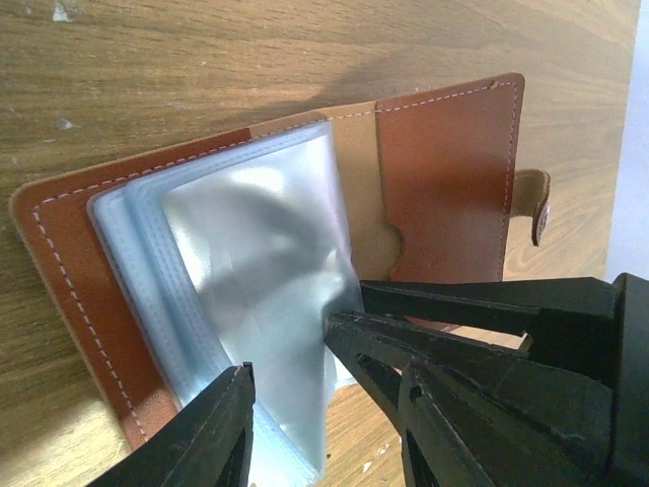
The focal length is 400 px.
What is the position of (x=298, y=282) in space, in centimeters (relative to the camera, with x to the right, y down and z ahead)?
(-0.7, 1.1, 12.2)

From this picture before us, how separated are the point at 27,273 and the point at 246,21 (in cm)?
8.2

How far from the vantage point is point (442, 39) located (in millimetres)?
170

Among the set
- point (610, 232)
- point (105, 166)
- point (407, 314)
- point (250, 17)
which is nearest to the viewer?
point (105, 166)

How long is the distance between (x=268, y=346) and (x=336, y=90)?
3.37 inches

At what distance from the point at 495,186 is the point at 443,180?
2.7 centimetres

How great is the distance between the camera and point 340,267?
132 millimetres

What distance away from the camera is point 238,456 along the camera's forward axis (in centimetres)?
8.9

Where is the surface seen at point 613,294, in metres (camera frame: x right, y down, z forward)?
(0.081, 0.013, 0.110)

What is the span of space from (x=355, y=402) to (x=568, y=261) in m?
0.283

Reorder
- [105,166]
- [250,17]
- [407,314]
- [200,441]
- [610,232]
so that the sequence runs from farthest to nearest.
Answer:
[610,232], [407,314], [250,17], [105,166], [200,441]

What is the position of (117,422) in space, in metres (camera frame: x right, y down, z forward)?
(-0.050, 0.042, 0.095)

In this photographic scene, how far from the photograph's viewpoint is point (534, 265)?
29.4 cm

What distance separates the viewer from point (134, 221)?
3.43 inches

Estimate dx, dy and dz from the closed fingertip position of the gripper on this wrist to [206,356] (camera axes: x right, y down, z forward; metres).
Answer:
(-0.031, -0.006, 0.007)

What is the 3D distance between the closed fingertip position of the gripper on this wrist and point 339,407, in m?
0.071

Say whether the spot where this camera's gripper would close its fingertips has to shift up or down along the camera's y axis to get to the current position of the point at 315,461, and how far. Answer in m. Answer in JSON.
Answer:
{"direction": "down", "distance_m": 0.036}

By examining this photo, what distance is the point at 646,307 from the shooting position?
0.346ft

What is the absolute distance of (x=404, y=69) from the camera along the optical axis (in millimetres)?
155

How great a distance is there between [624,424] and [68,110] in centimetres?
13.1

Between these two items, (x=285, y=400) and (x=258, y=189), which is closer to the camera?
(x=258, y=189)

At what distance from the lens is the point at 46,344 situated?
0.282 ft

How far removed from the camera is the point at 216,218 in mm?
99

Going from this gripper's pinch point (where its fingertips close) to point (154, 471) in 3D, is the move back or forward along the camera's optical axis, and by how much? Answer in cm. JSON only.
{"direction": "back", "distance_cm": 4.1}

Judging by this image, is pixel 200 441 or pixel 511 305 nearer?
pixel 200 441

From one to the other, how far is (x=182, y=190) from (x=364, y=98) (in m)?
0.080

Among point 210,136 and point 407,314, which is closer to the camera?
point 210,136
